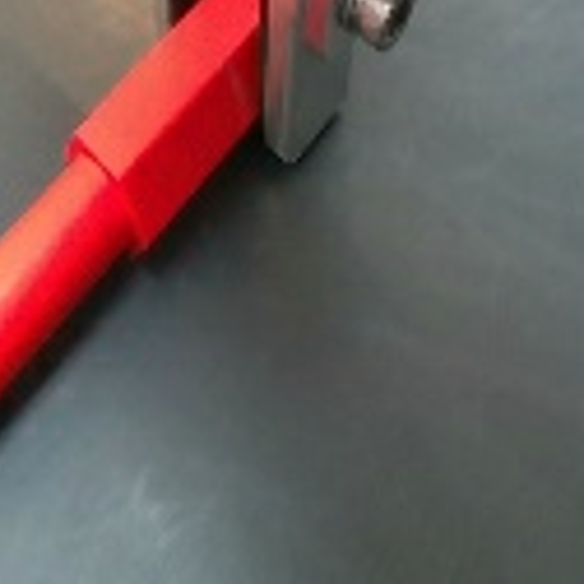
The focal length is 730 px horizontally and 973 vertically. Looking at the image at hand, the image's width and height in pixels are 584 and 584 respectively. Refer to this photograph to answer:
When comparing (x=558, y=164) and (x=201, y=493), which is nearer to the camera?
(x=201, y=493)

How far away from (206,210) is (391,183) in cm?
3.7

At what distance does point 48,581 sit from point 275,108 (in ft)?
0.253

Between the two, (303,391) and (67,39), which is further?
(67,39)

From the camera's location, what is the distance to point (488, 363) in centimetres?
13.3

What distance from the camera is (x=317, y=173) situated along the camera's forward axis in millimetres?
145

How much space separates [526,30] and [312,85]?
52mm

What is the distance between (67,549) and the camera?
11.6cm

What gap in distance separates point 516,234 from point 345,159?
0.112ft

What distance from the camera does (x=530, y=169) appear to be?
148mm

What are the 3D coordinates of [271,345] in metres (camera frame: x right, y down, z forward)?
(-0.004, 0.007, 0.131)

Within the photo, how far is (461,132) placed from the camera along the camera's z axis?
0.493ft

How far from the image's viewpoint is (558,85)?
6.15 inches

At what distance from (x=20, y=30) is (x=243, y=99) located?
0.053 meters

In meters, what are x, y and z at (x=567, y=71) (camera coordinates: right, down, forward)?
(0.058, -0.035, 0.158)

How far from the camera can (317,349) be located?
0.131 m

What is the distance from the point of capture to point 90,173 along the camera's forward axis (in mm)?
133

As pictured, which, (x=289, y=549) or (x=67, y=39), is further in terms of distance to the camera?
(x=67, y=39)

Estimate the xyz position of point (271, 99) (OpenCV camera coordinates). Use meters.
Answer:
(-0.004, -0.029, 0.144)

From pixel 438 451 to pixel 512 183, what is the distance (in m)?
0.046

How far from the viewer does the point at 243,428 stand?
0.125 m
